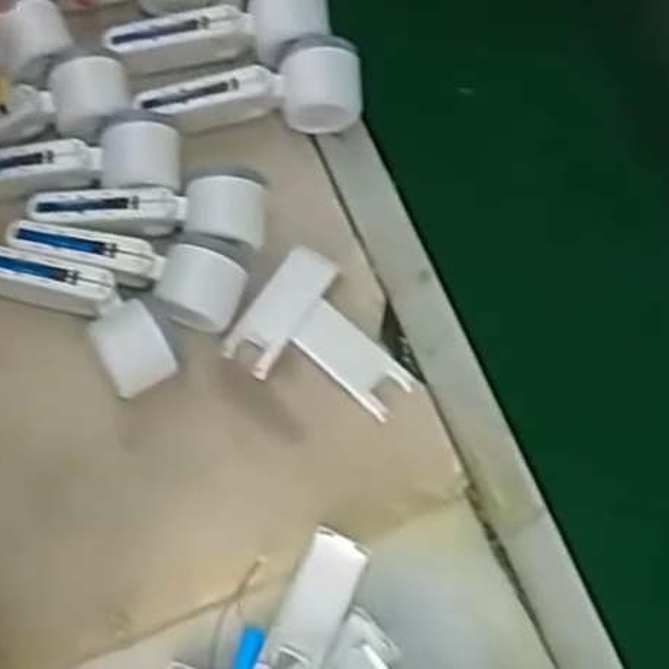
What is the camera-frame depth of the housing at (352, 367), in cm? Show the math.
Edge pixels: (314, 305), (410, 392)
Real span across the view ≈ 9.5 cm
Span in pixels = √((410 - 314)² + (392 - 305)²) = 130 px
Focal length ≈ 930 px
Distance = focal length × real span / span in pixels = 930 × 9.5 / 130 = 68.0 cm
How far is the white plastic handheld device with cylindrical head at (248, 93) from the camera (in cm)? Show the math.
Edge pixels: (134, 97), (362, 97)
Real span across the view ≈ 17.4 cm
Span in pixels = 362 - 134 = 228 px
Distance = focal length × real span / span in pixels = 930 × 17.4 / 228 = 71.0 cm
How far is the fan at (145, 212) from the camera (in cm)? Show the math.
Edge pixels: (28, 200), (266, 230)
Real span across the view ≈ 17.6 cm
Span in pixels = √((266 - 28)² + (230 - 200)²) = 240 px
Distance = focal length × real span / span in pixels = 930 × 17.6 / 240 = 68.2 cm
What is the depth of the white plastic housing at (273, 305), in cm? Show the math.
Edge pixels: (330, 260), (251, 372)
Real span across the view ≈ 10.1 cm
Span in pixels = √((330 - 251)² + (372 - 260)²) = 137 px
Distance = focal length × real span / span in pixels = 930 × 10.1 / 137 = 68.6 cm
